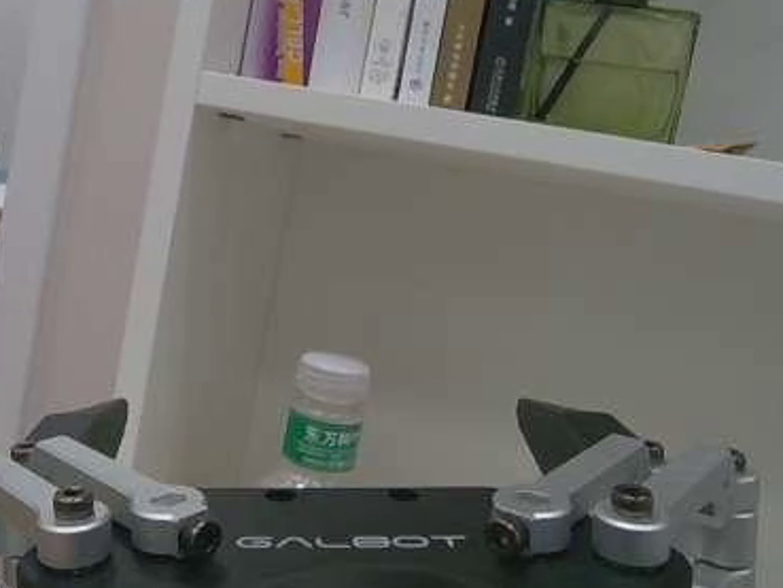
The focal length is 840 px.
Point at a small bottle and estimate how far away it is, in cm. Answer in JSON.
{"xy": [323, 434], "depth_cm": 44.5}
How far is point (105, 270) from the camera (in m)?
0.726
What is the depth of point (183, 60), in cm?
44.1
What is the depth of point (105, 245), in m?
0.725
